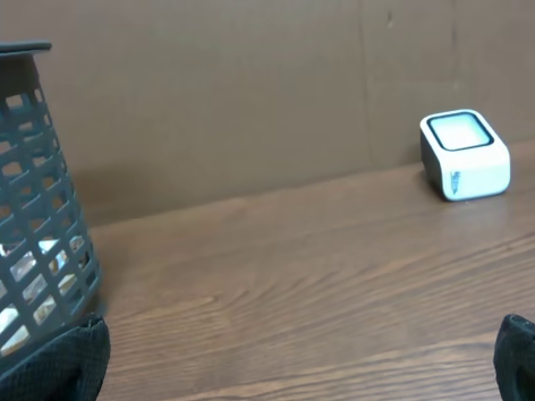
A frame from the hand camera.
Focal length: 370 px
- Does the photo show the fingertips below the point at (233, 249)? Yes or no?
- yes
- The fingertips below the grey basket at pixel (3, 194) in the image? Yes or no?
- yes
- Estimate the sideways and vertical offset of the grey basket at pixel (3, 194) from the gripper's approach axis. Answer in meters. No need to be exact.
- 0.22 m to the left, 0.04 m down
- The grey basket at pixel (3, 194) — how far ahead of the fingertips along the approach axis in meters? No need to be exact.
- 0.18 m
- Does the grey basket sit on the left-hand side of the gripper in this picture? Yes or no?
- yes
